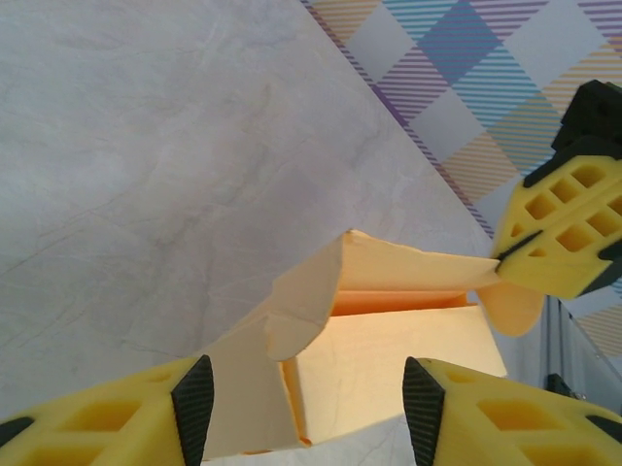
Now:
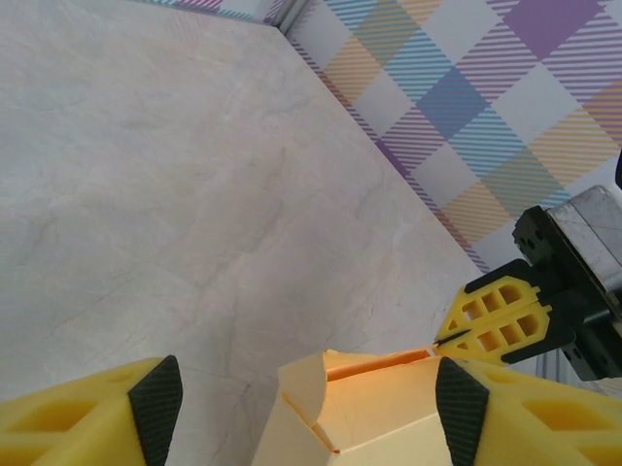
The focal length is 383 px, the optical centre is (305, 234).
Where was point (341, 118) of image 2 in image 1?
[333, 58]
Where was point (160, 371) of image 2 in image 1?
on the gripper
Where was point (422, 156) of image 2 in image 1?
[422, 104]
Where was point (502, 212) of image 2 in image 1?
[509, 166]
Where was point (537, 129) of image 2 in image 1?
[554, 71]
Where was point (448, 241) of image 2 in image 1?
[450, 197]
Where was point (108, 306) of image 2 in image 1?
[32, 272]
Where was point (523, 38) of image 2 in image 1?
out of view
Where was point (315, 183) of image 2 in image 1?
[305, 128]
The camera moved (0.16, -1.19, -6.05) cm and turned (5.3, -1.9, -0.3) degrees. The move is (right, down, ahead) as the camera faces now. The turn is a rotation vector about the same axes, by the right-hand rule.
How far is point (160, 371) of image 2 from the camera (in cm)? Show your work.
Same point in image 1: it moves with the camera, so can't triangulate
Depth by eye ≈ 8.1 cm
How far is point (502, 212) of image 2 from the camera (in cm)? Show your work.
Same point in image 1: (509, 166)
Lens distortion: small
With the camera's turn undone = (509, 166) rotated by (-5.3, 1.9, 0.3) degrees = (523, 202)
Shift in x = 523 - 502 = 21 px
Pixels from centre = 523 - 305 = 218 px
Depth = (focal length · move right - pixels from centre · move ahead) / shift = (383 · 0.16 - 218 · (-6.05)) / 21 = (61.28 - (-1318.9)) / 21 = 1380.18 / 21 = 65.7 cm
